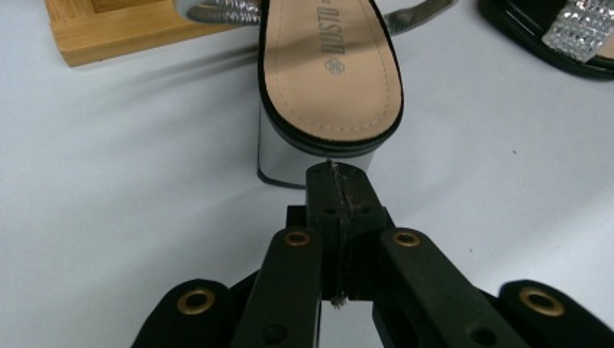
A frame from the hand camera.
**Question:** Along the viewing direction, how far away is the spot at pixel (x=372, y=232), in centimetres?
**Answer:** 7.8 cm

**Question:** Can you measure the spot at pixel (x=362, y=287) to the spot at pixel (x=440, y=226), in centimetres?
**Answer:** 8.7 cm

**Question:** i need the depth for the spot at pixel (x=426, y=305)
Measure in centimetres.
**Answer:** 5.4 cm

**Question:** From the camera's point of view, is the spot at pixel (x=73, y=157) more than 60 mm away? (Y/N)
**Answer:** Y

